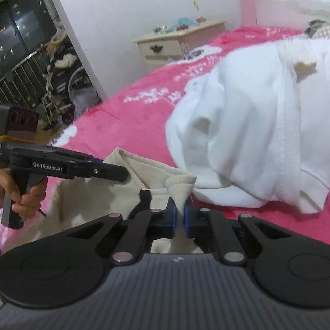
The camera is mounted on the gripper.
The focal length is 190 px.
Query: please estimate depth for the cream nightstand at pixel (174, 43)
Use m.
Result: 0.911 m
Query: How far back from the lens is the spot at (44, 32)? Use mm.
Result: 1993 mm
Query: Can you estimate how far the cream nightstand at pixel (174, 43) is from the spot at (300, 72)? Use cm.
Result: 96.9 cm
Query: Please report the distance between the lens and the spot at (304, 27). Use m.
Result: 0.508 m
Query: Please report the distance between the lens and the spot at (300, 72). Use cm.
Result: 14.6 cm
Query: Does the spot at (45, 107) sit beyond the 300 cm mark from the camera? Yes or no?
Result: no
